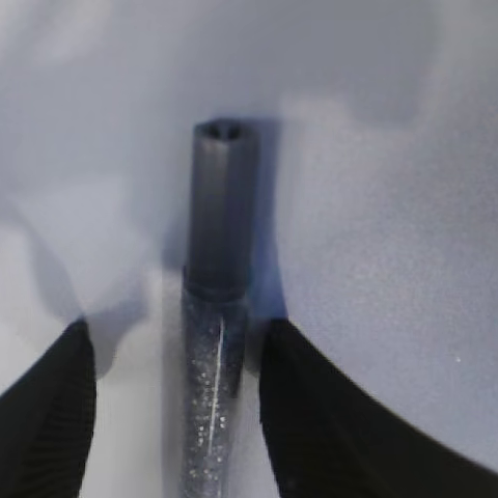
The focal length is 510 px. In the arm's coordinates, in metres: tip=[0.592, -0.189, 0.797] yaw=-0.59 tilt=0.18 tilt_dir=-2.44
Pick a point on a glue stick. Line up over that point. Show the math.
Glue stick: pixel (215, 343)
Going straight down, the gripper lands at: (175, 336)
Gap right in the image ≈ 0.008 m
Gap up in the image ≈ 0.009 m
Image right, in the arm's axes = (cos(yaw), sin(yaw)) = (cos(-0.59), sin(-0.59)) = (0.831, -0.556)
Image up, in the arm's axes = (-sin(yaw), cos(yaw)) = (0.556, 0.831)
Move = gap right · image right + gap up · image up = 0.008 · (0.831, -0.556) + 0.009 · (0.556, 0.831) = (0.012, 0.003) m
Goal = tip + move = (0.592, -0.189) + (0.012, 0.003) = (0.604, -0.186) m
Length of the move = √(0.012² + 0.003²) = 0.012 m
Already lined up (within 0.02 m)? 0.012 < 0.02, so yes
